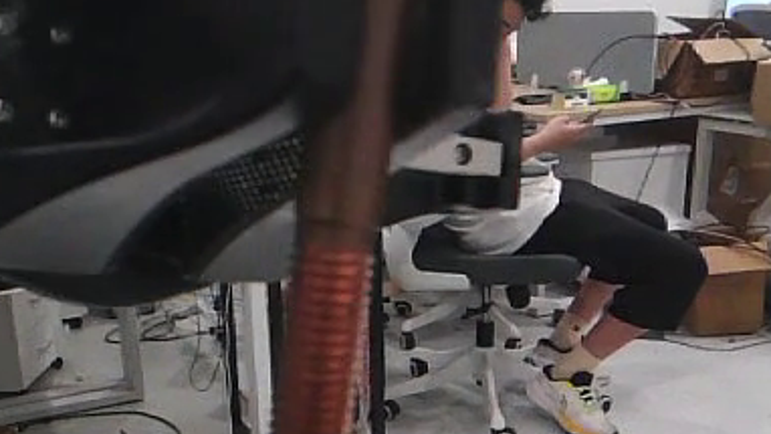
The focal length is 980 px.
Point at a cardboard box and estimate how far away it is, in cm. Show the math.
Position in the image: (727, 307)
Edge pixels: (724, 333), (734, 247)
Size in the image = √((734 - 724)² + (333 - 247)²) = 87 px
True size ≈ 31.5 cm
Distance = focal length × true size / size in the image = 980 × 31.5 / 87 = 354.8 cm
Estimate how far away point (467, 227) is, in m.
2.68
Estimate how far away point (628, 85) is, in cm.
369.3
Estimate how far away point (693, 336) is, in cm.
354.1
